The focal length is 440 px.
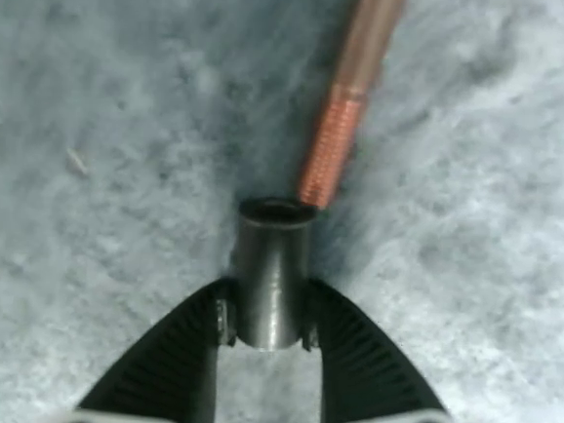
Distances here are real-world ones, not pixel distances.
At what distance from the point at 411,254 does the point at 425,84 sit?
0.041 metres

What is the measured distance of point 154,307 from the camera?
119 millimetres

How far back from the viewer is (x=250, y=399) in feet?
0.425

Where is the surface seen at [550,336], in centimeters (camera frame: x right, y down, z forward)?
(7.1, 3.3, 11.5)

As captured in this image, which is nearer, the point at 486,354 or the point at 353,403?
the point at 353,403

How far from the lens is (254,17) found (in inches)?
3.54

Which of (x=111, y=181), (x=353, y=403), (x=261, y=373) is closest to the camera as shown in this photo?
(x=353, y=403)

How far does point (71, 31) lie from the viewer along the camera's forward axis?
0.305 feet

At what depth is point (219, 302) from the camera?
106mm

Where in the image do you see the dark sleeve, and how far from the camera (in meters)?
[271, 263], 0.096 meters

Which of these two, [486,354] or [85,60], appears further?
[486,354]

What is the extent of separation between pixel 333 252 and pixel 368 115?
35 mm

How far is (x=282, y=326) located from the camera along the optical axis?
0.340 feet

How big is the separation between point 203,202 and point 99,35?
4.2 centimetres

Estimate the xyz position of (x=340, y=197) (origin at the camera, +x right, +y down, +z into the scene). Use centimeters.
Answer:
(1.4, -0.3, 10.4)

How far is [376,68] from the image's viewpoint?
90mm

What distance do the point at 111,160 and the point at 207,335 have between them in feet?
0.151

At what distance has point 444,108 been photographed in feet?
0.311
